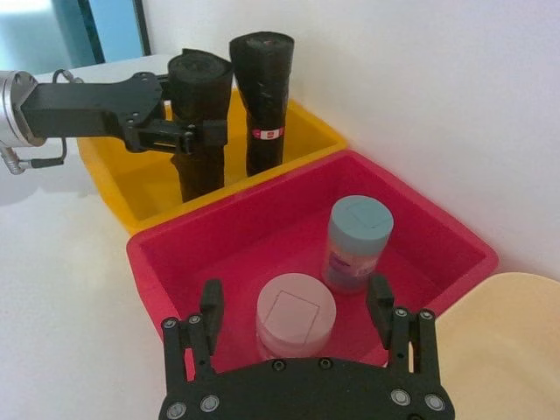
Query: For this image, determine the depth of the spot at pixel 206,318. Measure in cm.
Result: It's about 15.2 cm away.
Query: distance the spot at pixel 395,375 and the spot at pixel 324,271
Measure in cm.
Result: Roughly 20.7 cm.
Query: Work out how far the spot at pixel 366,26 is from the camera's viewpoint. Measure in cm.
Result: Close to 31.1 cm.
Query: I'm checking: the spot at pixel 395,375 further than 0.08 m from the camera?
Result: yes
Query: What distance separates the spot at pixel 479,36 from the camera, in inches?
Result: Approximately 9.4 in.
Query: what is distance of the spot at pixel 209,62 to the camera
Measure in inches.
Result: 10.4 in, roughly.
